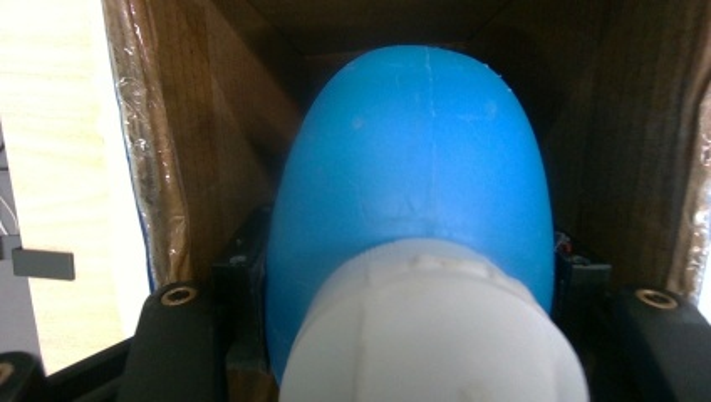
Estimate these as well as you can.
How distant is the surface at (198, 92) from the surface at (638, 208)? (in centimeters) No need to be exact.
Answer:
10 centimeters
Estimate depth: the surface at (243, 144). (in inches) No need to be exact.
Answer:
4 inches
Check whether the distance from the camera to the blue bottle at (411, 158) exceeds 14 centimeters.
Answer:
Nope
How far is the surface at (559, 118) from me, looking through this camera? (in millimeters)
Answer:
105 millimeters
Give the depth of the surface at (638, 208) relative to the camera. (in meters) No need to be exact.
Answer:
0.08 meters
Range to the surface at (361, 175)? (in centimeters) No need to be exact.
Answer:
6 centimeters
